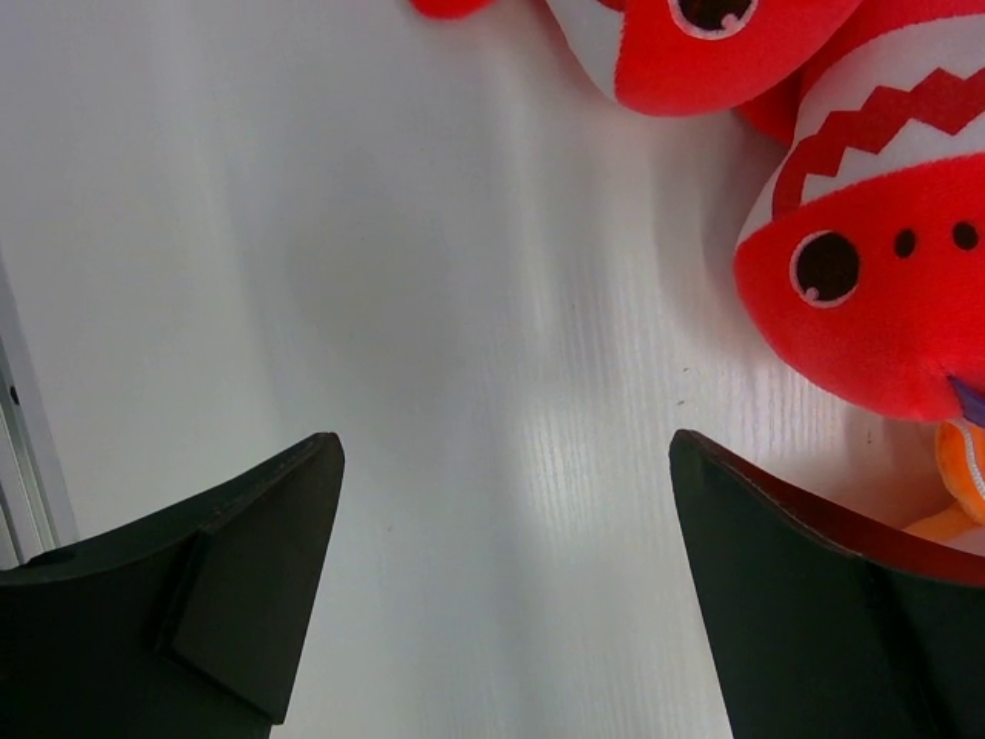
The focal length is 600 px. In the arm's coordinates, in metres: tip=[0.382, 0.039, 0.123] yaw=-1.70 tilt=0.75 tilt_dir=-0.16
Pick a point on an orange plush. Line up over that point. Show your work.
Orange plush: at (958, 493)
Where the gripper would land: (500, 386)
Error right in the image ≈ 0.173 m
Error up in the image ≈ -0.037 m
Image right, in the arm's axes = (cos(yaw), sin(yaw)) = (cos(-1.70), sin(-1.70)) = (-0.129, -0.992)
Image up, in the arm's axes = (-sin(yaw), cos(yaw)) = (0.992, -0.129)
Move = error right × image right + error up × image up = 0.173 × (-0.129, -0.992) + (-0.037) × (0.992, -0.129) = (-0.059, -0.167) m
Goal = tip + move = (0.382, 0.039) + (-0.059, -0.167) = (0.323, -0.128) m
Distance to move = √((-0.059)² + (-0.167)²) = 0.177 m
Lined up to begin with (within 0.02 m)? 0.177 ≥ 0.02, so no
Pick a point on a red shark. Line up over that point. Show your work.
Red shark: at (870, 262)
Where the gripper would land: (500, 386)
Error right in the image ≈ 0.107 m
Error up in the image ≈ 0.047 m
Image right, in the arm's axes = (cos(yaw), sin(yaw)) = (cos(-1.70), sin(-1.70)) = (-0.129, -0.992)
Image up, in the arm's axes = (-sin(yaw), cos(yaw)) = (0.992, -0.129)
Move = error right × image right + error up × image up = 0.107 × (-0.129, -0.992) + 0.047 × (0.992, -0.129) = (0.033, -0.112) m
Goal = tip + move = (0.382, 0.039) + (0.033, -0.112) = (0.415, -0.073) m
Distance to move = √(0.033² + (-0.112)²) = 0.117 m
Lined up to begin with (within 0.02 m)? 0.117 ≥ 0.02, so no
